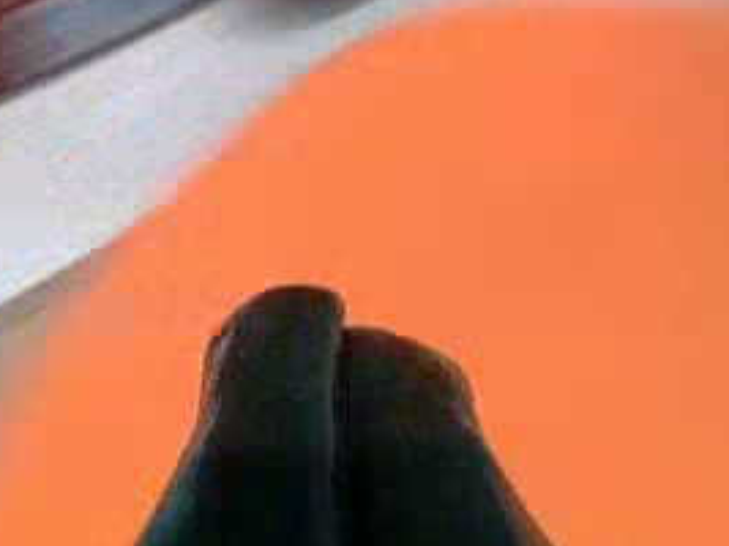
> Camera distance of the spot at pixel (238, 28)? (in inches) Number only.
14.7
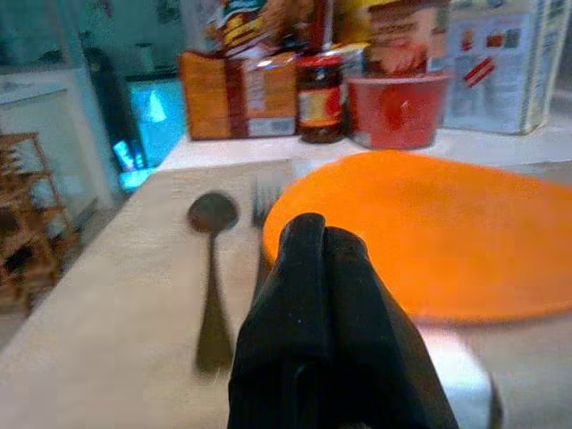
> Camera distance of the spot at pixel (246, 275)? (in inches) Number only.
8.8
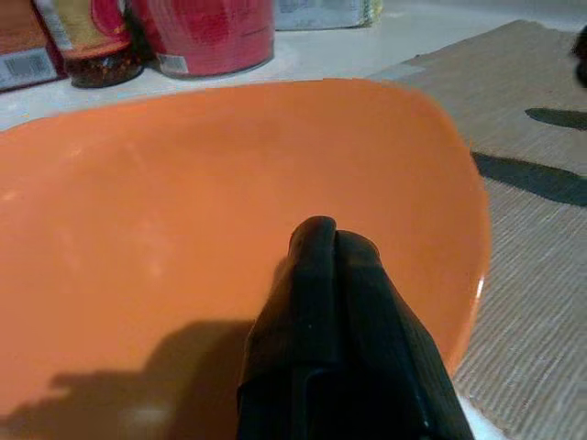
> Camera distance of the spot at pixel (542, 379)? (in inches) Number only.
3.7
